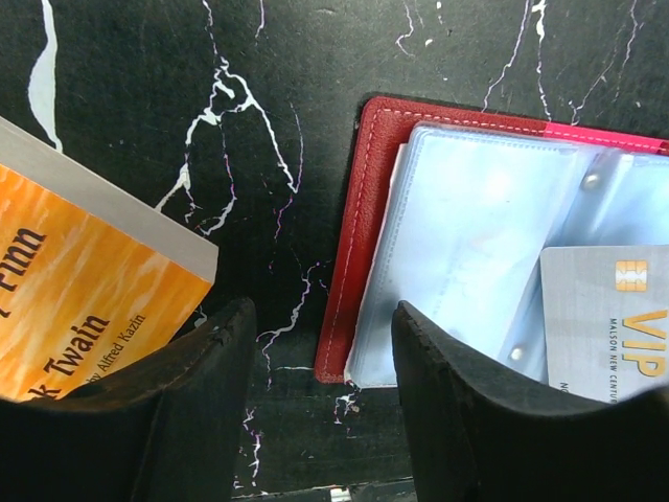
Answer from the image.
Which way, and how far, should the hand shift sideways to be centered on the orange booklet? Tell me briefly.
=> Close to 6.8 centimetres to the left.
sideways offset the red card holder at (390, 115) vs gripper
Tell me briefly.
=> 2.0 centimetres to the right or so.
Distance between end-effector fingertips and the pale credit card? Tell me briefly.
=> Looks like 10.5 centimetres.
